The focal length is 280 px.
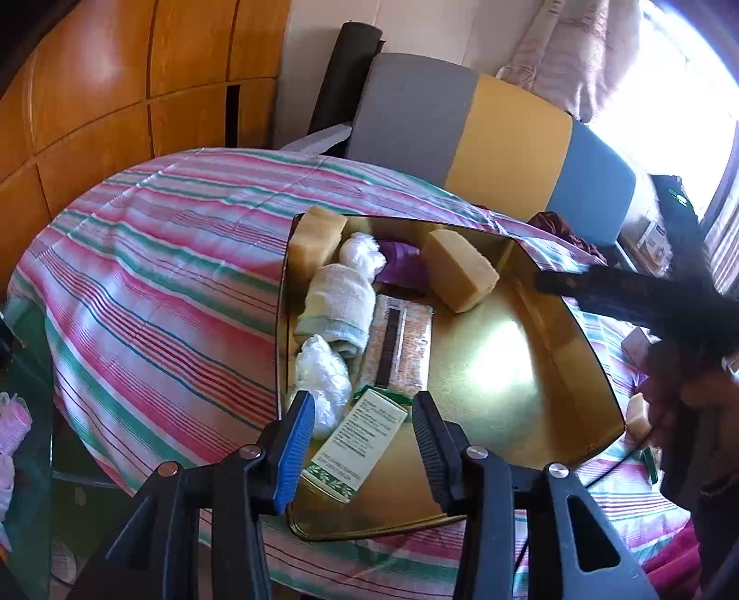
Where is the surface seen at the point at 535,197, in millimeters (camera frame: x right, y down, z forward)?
(612, -439, 803)

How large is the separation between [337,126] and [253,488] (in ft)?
3.491

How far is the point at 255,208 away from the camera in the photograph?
0.355m

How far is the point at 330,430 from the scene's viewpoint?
16.2 centimetres

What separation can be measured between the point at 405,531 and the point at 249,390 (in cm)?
14.4

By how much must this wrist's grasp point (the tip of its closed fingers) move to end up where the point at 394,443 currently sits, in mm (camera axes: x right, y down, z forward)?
(23, 52, 58)

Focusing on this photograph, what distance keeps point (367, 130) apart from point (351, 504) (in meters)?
1.055

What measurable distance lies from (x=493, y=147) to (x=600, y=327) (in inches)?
29.13

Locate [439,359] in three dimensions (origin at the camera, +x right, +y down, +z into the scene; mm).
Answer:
(66, 34, 242)

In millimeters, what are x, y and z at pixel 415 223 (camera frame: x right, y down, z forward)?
(58, -107, 295)

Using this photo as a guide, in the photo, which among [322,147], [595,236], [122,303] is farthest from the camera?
[595,236]

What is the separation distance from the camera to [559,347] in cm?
25.1

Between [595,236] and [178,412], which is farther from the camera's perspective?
[595,236]

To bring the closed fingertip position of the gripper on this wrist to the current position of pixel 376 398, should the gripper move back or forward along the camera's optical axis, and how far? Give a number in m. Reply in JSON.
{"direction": "forward", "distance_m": 0.043}

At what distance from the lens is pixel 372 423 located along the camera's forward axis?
161mm

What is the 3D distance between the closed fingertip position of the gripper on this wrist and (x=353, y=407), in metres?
0.058

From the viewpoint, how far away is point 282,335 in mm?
183

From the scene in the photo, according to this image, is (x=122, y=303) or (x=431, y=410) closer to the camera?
(x=431, y=410)

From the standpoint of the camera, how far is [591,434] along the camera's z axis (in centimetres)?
19.2

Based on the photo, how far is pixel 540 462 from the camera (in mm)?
187

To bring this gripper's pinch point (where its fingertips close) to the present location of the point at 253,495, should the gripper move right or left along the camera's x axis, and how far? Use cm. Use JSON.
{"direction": "left", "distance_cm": 2.9}

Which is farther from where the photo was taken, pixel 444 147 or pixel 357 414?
pixel 444 147

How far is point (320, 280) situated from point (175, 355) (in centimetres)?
13.8

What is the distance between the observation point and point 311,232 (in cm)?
23.6

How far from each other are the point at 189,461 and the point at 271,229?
0.278 metres

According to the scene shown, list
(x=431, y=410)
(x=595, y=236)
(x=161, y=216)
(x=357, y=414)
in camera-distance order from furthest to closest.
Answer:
(x=595, y=236), (x=161, y=216), (x=357, y=414), (x=431, y=410)

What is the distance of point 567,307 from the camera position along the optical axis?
0.241 m
